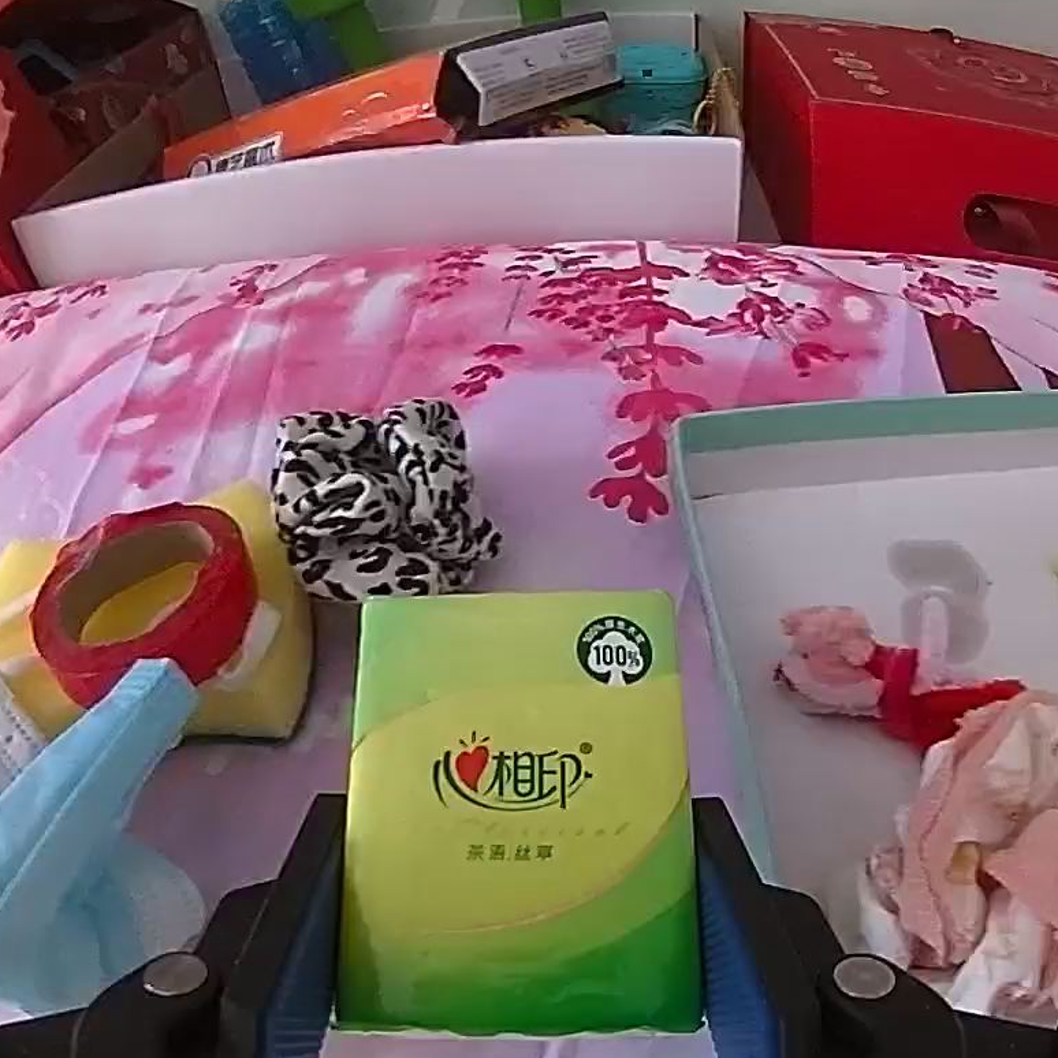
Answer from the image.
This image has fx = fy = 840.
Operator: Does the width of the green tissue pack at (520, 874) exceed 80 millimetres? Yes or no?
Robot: no
